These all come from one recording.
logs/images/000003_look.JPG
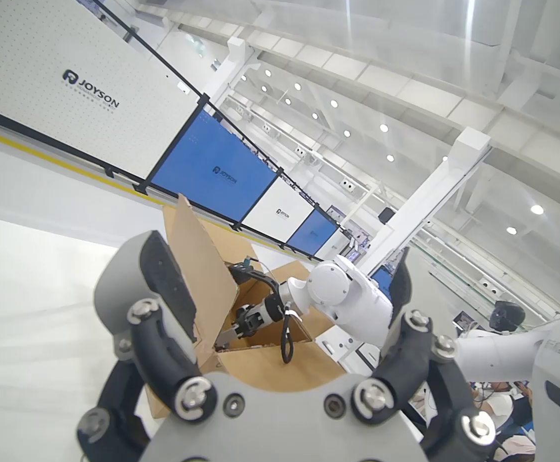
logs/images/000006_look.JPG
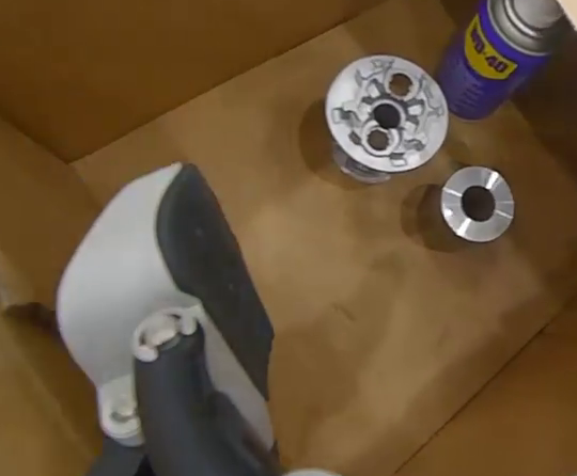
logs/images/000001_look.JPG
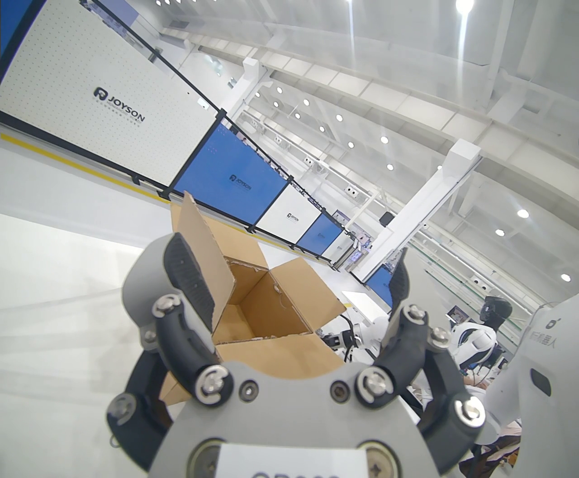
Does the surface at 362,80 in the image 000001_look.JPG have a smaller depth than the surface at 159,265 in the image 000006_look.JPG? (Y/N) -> N.
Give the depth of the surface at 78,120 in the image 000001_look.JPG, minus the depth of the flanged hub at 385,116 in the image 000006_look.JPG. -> 1.39 meters.
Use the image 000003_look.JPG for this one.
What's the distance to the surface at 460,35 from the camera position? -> 5.92 meters.
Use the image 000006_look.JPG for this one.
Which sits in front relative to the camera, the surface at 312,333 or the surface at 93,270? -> The surface at 93,270.
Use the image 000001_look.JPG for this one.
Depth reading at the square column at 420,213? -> 7.80 meters.
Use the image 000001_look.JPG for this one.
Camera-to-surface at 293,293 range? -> 0.63 meters.
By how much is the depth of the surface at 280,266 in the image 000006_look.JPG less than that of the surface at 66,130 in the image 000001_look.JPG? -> 1.34 meters.
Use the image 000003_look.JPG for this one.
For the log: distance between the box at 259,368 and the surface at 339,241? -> 6.66 meters.
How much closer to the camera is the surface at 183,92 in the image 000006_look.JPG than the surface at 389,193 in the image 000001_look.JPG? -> 8.71 meters.
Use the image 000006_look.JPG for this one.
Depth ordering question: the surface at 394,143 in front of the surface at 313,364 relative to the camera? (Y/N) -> Y.
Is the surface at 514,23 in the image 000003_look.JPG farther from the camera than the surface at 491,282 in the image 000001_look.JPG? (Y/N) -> N.
